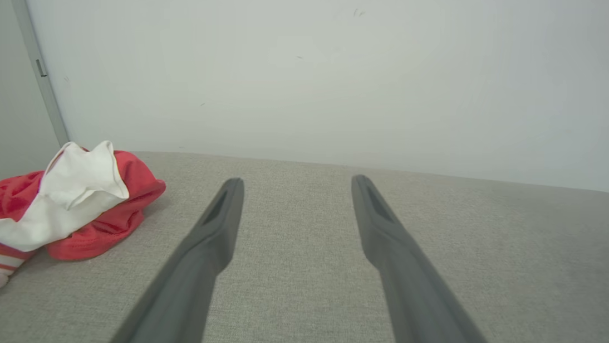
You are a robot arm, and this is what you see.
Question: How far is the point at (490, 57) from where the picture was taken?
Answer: 0.539 m

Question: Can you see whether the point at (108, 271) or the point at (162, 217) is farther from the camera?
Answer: The point at (162, 217)

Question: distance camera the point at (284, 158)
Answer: 0.659 m

